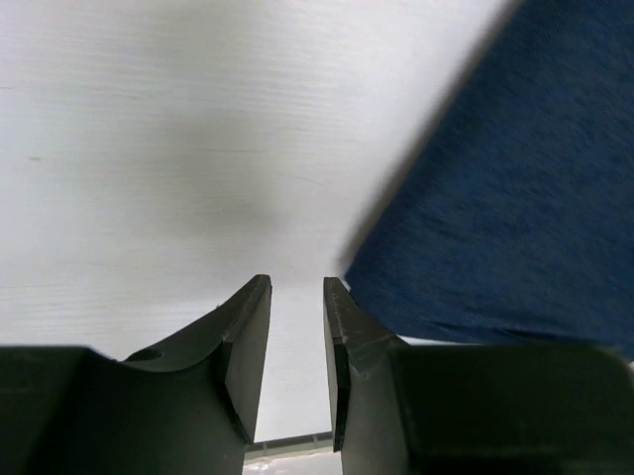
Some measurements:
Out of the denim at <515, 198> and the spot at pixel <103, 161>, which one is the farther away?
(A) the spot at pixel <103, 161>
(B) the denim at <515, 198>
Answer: (B)
